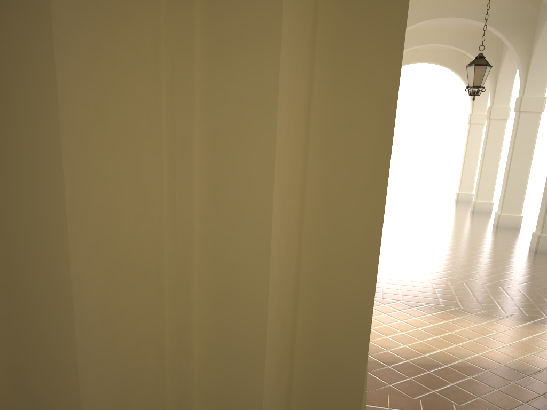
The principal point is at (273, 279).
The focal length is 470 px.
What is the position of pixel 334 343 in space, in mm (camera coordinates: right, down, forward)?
(380, 401, 2934)

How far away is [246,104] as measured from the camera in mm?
1687

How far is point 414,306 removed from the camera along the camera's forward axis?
7119mm

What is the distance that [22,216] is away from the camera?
112 cm

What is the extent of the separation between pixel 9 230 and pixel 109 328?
1.23 feet

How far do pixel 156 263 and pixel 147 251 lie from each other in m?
0.09

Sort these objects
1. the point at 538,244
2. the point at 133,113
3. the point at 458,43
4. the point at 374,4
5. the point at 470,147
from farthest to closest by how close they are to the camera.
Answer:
the point at 470,147, the point at 458,43, the point at 538,244, the point at 374,4, the point at 133,113

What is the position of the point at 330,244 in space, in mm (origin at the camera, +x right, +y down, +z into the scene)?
(340, -209, 2770)

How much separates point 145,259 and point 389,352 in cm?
443

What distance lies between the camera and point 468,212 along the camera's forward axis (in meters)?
18.5

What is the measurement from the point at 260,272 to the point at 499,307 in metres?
6.48

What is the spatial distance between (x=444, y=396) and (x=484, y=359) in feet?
3.89

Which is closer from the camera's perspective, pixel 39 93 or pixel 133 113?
pixel 39 93

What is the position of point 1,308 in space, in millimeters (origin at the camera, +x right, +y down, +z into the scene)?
(-701, 74, 1205)

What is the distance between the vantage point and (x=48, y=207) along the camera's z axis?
1.10 metres

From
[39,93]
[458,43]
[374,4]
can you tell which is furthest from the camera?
[458,43]

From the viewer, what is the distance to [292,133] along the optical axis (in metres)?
2.03

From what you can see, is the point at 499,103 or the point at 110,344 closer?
the point at 110,344

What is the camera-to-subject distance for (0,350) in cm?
124

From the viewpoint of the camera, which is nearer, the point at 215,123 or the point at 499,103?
the point at 215,123

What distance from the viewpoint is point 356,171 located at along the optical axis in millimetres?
2631

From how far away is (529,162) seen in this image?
14538 mm

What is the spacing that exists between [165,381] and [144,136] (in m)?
0.91
